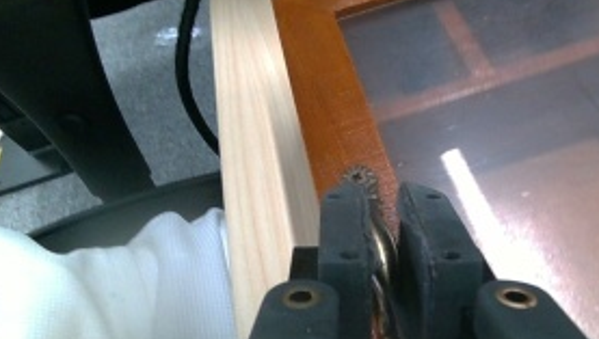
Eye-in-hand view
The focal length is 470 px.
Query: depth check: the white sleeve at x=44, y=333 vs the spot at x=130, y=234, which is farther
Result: the spot at x=130, y=234
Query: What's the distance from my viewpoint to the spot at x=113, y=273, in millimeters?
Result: about 310 millimeters
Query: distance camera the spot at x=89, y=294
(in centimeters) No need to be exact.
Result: about 28 centimeters
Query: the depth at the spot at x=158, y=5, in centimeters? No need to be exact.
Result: about 185 centimeters
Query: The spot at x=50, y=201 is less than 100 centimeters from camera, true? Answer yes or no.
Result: no
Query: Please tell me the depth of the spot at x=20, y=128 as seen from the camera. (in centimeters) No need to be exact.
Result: about 143 centimeters
